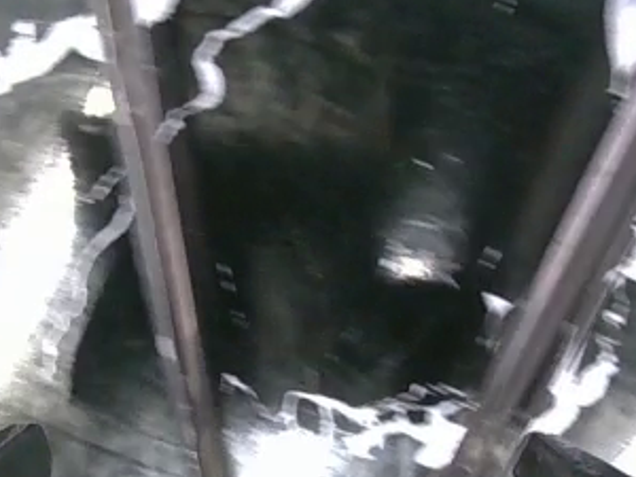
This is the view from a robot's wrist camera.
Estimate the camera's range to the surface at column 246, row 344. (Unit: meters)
0.159 m
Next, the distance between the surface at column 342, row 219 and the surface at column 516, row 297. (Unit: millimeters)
37 mm
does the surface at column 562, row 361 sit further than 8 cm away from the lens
yes
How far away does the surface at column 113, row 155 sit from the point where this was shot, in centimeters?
15.1 cm
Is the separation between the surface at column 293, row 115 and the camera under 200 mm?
yes
